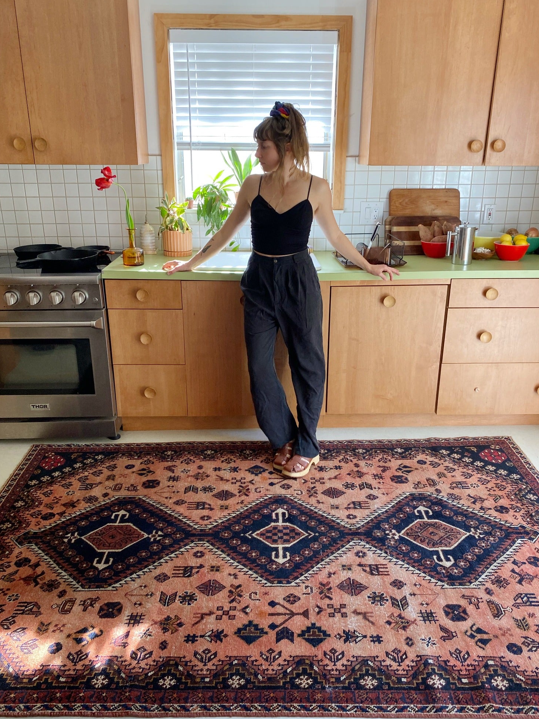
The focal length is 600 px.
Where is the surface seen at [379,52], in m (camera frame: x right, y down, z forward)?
(0.51, -1.44, 2.80)

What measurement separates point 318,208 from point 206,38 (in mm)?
1229

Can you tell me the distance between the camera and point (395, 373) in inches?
120

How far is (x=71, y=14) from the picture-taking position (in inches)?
107

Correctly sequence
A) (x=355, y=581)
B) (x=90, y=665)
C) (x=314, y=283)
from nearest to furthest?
(x=90, y=665) < (x=355, y=581) < (x=314, y=283)

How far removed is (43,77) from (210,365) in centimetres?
156

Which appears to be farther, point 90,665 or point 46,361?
point 46,361

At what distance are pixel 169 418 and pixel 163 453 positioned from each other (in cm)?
28

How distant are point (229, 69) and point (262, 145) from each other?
97 centimetres

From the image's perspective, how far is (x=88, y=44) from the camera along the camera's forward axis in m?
2.75

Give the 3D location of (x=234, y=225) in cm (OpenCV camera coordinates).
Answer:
(-16, -61, 273)

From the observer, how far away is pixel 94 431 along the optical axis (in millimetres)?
3060

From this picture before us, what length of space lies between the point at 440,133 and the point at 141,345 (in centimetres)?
180

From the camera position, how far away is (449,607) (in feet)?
6.55

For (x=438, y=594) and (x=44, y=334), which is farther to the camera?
(x=44, y=334)

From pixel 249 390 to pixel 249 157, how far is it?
128 cm

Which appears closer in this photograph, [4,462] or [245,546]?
[245,546]

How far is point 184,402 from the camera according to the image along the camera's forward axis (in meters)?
3.09

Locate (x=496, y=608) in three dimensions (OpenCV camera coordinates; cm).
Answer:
(76, 84, 199)

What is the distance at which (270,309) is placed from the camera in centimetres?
259

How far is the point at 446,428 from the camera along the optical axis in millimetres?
3226

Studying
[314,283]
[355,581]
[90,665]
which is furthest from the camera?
[314,283]

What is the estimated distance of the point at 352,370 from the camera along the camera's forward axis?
3.02 metres
